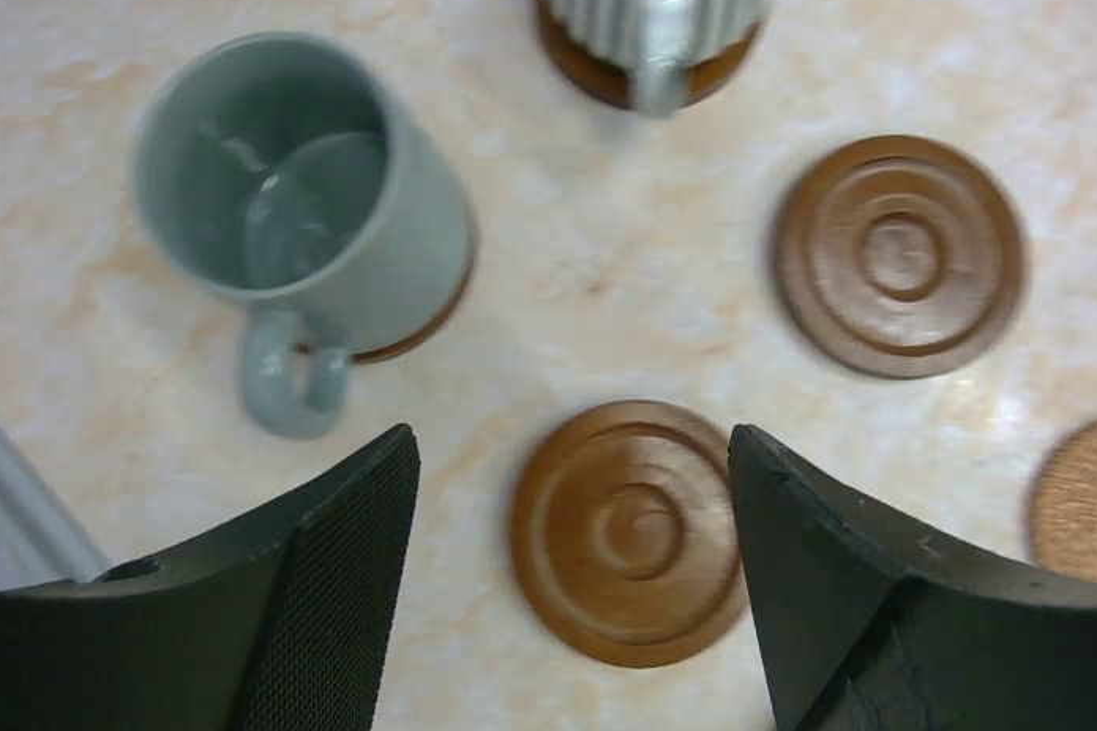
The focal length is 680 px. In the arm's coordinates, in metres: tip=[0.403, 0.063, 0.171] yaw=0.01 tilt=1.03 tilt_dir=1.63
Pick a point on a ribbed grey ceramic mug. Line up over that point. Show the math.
Ribbed grey ceramic mug: pixel (303, 206)
Where the gripper would land: (597, 455)
Offset right in the image ≈ -0.129 m
Offset up in the image ≈ 0.108 m
Image right, in the arm's axes = (cos(yaw), sin(yaw)) = (cos(0.01), sin(0.01)) = (1.000, 0.010)
Image up, in the arm's axes = (-sin(yaw), cos(yaw)) = (-0.010, 1.000)
Move = offset right × image right + offset up × image up = -0.129 × (1.000, 0.010) + 0.108 × (-0.010, 1.000) = (-0.130, 0.107) m
New position = tip + move = (0.403, 0.063) + (-0.130, 0.107) = (0.273, 0.170) m
Distance to move = √((-0.130)² + 0.107²) = 0.168 m
Lined up already (within 0.02 m)? 0.168 ≥ 0.02, so no
